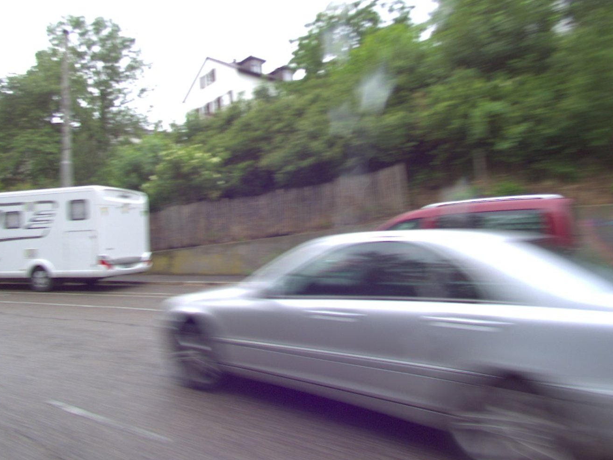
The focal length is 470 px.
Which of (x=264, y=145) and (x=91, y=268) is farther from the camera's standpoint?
(x=264, y=145)

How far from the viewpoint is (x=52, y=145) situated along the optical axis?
34.6m

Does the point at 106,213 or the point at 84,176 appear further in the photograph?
the point at 84,176

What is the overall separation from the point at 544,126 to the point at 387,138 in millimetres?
4341

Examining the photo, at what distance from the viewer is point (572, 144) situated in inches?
493

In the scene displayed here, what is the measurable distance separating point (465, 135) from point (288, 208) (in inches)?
273

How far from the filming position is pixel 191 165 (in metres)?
16.3

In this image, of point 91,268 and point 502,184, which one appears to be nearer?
point 91,268

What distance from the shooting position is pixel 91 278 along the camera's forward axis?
1161cm

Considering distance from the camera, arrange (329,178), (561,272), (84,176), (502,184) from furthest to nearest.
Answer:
(84,176), (329,178), (502,184), (561,272)

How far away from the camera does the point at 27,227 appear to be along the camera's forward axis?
12107mm

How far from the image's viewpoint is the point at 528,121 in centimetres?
1322

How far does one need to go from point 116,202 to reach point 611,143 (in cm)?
1246

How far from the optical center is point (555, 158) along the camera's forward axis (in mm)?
12623

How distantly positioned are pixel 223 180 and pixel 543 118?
10361mm

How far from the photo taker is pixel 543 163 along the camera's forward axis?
41.7 ft

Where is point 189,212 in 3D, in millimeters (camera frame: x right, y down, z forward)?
(-4313, -615, 16718)

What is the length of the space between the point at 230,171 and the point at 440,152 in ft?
25.3

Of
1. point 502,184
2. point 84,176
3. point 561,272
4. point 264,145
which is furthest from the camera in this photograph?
point 84,176

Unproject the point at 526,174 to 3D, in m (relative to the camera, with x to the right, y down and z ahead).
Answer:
(5.66, -1.39, 12.80)

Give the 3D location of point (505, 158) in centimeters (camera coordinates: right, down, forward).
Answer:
(533, -188, 1329)

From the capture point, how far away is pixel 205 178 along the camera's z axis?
15.9m

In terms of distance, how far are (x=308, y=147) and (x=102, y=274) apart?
747cm
